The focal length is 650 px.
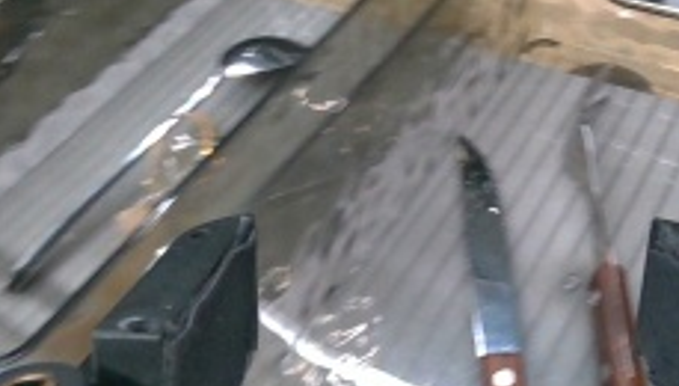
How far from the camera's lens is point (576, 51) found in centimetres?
30.1

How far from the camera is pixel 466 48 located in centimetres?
26.7

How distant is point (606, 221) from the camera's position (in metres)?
0.24

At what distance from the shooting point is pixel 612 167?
10.23 inches

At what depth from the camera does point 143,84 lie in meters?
0.35

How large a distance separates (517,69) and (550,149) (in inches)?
2.15

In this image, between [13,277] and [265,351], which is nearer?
[265,351]

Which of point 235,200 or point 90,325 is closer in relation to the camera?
point 90,325

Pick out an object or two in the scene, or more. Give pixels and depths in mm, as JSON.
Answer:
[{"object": "spoon", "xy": [265, 54], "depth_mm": 331}, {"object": "wooden-handled knife", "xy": [490, 301], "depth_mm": 228}]

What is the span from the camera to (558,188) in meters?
0.26

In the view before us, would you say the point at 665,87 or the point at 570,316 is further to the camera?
the point at 665,87

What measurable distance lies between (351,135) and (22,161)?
0.611ft

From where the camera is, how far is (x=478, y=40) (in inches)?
10.83

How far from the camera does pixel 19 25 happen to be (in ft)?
0.97

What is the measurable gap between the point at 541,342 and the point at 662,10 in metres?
0.16

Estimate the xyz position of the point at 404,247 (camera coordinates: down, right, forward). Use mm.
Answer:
(22, 26, 251)

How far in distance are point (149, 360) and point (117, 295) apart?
118 millimetres

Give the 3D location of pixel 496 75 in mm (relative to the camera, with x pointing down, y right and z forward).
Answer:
(-55, 74, 298)
